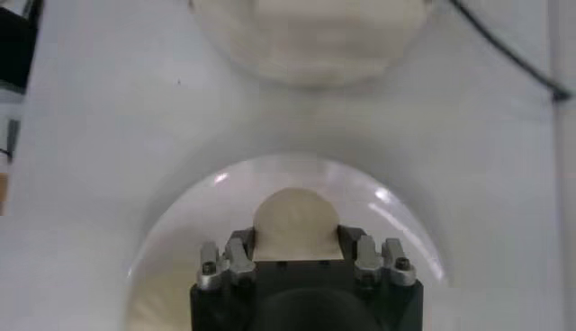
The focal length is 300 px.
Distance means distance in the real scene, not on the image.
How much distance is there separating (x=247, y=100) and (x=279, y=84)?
0.041 m

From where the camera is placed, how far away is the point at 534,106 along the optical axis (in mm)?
348

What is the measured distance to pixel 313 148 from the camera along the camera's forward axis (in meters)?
0.331

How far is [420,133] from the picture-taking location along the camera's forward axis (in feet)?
1.114

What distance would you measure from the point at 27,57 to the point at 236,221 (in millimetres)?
761

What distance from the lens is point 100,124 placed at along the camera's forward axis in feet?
1.063

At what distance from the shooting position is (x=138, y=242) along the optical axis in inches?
12.16

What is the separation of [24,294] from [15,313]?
18 mm

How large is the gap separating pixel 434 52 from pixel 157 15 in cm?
33.1

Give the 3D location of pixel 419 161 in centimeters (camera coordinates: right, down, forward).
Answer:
(14.7, -1.1, 33.5)

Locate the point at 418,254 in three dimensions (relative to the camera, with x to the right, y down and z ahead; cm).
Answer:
(13.2, 8.7, 30.5)

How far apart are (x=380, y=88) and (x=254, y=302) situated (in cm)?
28.9

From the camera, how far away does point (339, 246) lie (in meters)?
0.228

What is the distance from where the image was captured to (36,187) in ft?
1.022

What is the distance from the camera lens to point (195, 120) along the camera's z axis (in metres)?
0.330

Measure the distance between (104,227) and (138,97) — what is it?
14.5 cm

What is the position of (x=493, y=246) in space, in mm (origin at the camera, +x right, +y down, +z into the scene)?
(225, 84, 325)

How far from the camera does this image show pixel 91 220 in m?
0.309
